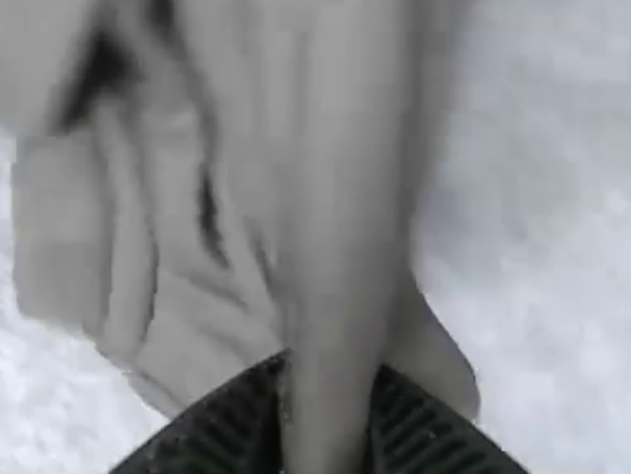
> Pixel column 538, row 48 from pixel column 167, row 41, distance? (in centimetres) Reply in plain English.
It's about 7.9 centimetres.
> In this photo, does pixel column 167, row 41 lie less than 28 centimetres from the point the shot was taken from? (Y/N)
Y
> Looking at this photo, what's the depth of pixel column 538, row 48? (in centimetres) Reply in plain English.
It's 16.0 centimetres away.
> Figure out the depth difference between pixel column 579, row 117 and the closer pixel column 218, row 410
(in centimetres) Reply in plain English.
Around 5.6 centimetres, I think.
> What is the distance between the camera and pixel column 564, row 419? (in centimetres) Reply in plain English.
Maybe 20.7 centimetres.
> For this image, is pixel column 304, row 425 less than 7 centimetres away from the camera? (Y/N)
N
